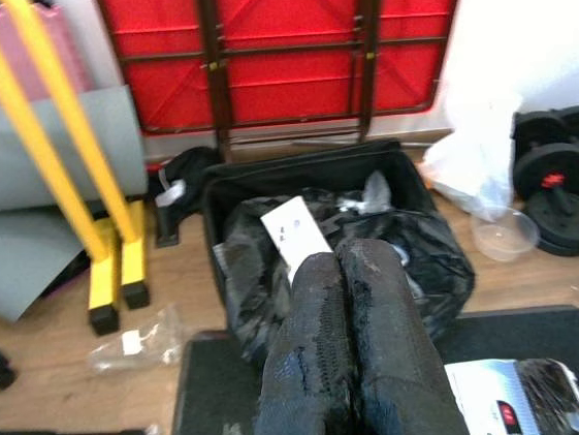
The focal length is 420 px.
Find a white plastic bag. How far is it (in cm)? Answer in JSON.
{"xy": [467, 164], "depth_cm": 120.4}
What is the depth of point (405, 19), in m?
1.067
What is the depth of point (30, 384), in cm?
88.1
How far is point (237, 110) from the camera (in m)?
1.147
